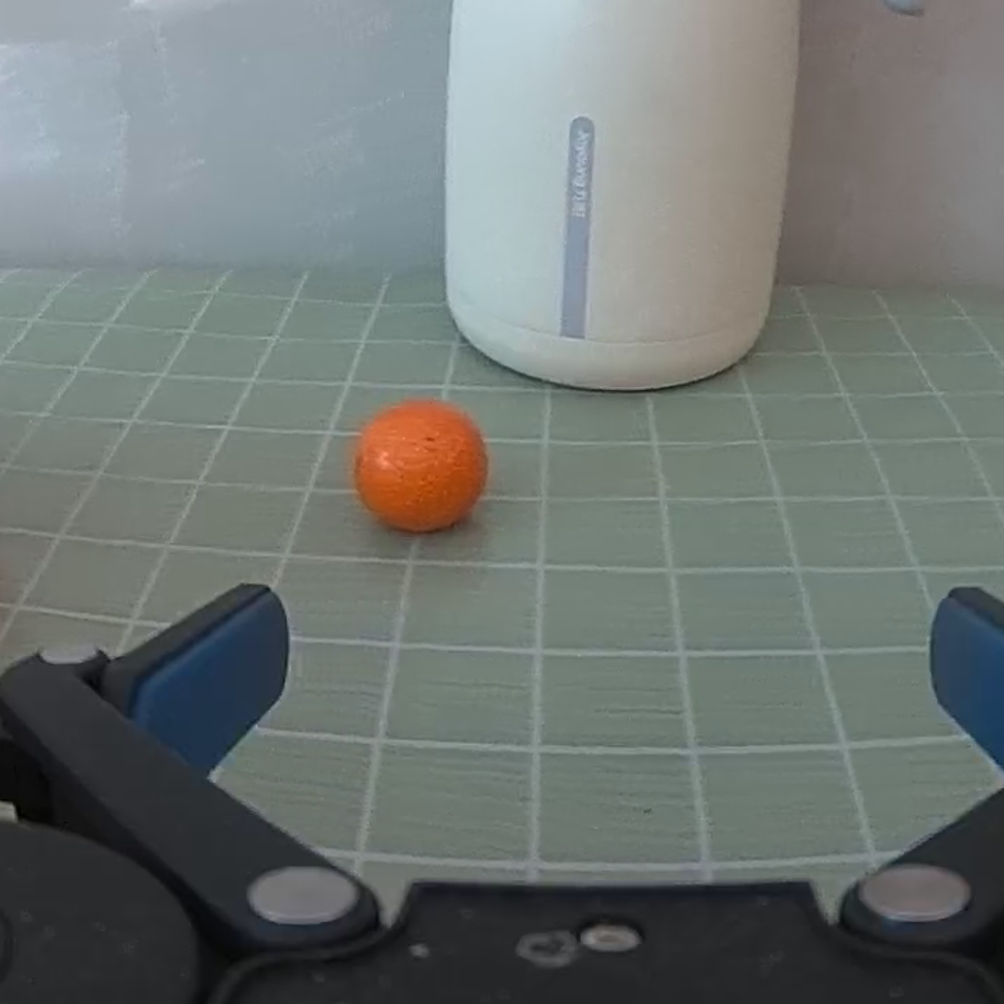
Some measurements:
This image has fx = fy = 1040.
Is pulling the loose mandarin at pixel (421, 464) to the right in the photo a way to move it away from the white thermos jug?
no
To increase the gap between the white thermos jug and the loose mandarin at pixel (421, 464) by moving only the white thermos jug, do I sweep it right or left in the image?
right
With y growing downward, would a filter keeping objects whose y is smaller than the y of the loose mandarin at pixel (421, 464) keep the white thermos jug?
yes
